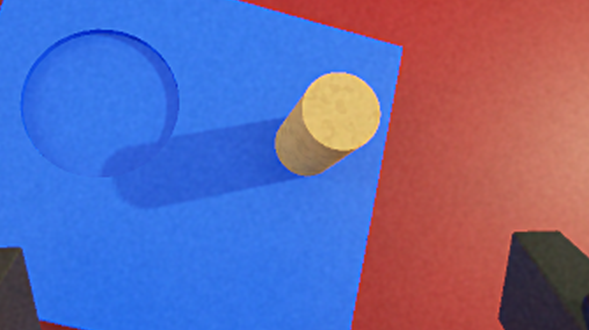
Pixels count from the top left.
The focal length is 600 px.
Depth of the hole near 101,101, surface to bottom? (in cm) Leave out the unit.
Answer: 0.4
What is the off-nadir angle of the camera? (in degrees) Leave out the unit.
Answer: 15
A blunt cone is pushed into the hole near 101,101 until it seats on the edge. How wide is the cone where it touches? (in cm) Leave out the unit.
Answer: 4.9
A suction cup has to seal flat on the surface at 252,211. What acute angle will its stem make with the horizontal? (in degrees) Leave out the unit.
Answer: 90
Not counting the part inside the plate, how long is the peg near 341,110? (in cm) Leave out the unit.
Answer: 4.3
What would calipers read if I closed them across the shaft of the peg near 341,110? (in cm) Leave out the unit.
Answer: 2.1
